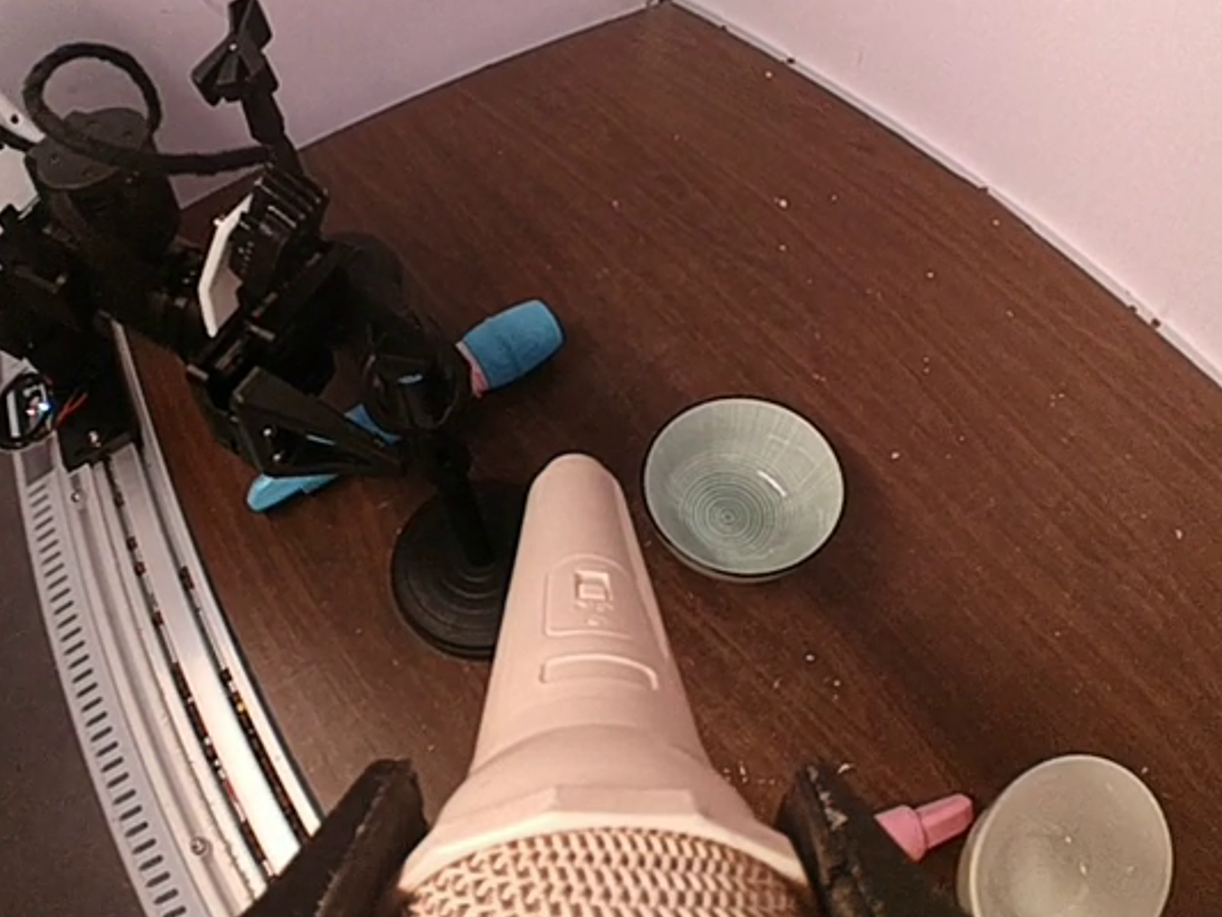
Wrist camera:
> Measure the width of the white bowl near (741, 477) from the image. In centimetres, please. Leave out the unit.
10.9
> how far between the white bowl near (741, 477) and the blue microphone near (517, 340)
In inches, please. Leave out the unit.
6.7
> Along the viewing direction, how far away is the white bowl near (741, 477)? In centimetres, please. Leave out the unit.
45.3
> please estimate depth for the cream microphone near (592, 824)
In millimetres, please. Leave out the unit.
65
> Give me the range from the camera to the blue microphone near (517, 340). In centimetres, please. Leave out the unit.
50.7
